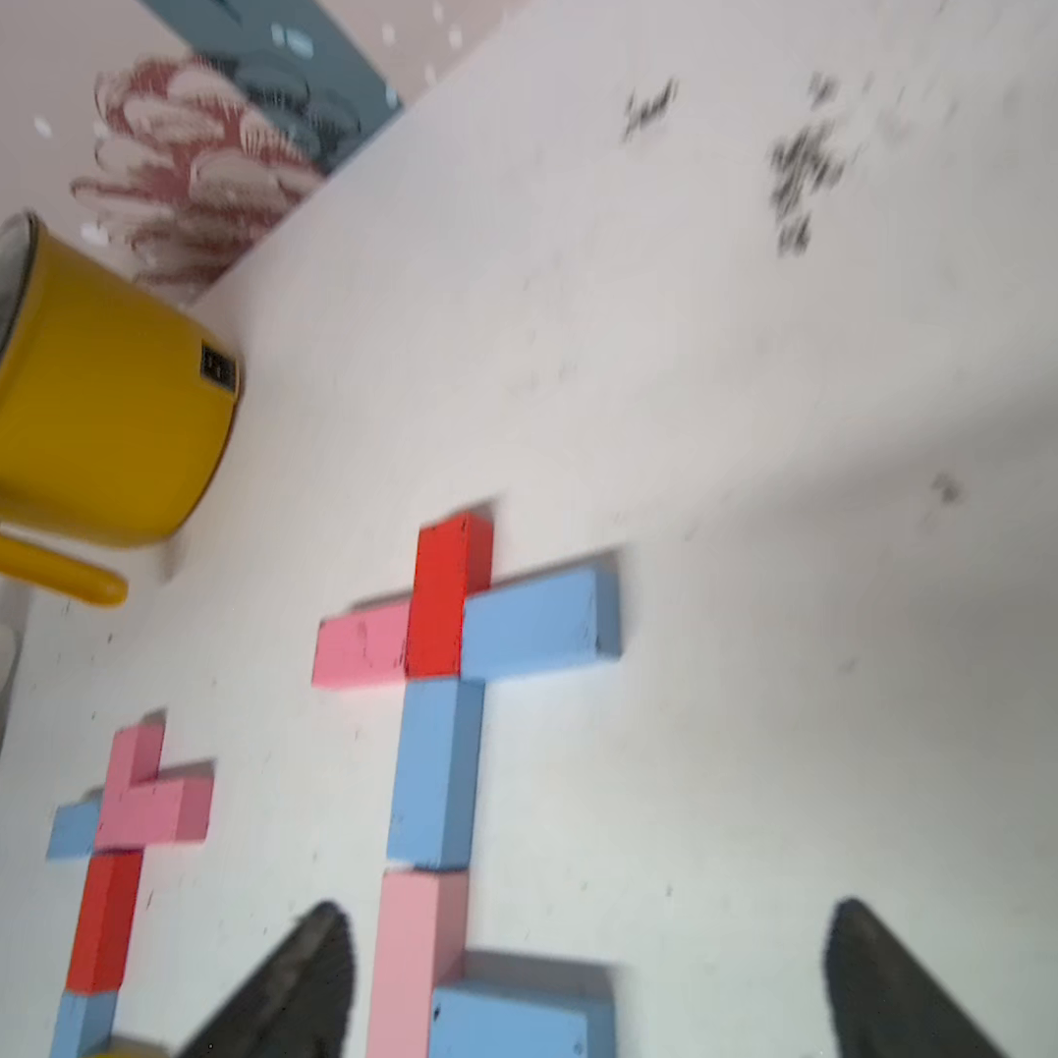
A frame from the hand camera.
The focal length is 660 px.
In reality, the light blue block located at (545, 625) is 0.03 m wide.
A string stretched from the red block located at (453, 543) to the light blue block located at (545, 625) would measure 0.06 m.
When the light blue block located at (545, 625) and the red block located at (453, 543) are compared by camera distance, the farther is the red block.
